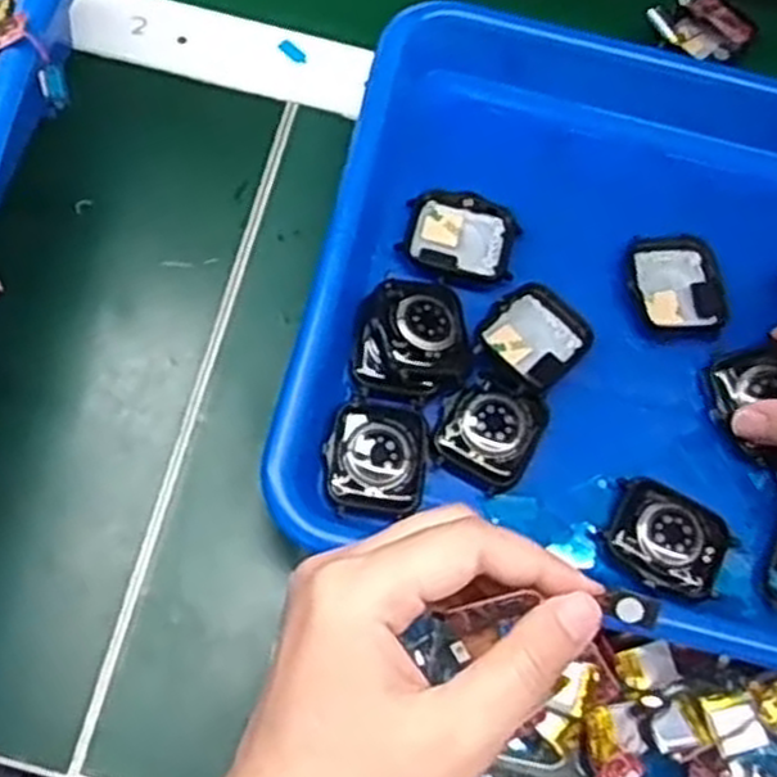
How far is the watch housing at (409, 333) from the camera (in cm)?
37.8
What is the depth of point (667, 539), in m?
0.356
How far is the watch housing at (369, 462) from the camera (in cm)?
36.6
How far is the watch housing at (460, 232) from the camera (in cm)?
40.4
